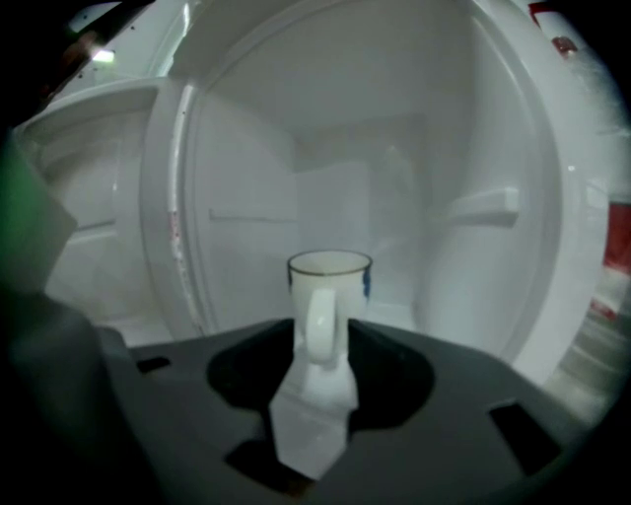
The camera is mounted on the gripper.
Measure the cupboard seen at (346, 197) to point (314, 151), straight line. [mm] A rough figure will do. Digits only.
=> 95
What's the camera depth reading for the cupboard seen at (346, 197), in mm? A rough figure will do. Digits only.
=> 206
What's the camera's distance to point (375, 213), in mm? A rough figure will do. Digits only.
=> 193
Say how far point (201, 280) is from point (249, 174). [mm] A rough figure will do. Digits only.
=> 142
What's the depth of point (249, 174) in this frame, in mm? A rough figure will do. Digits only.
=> 171
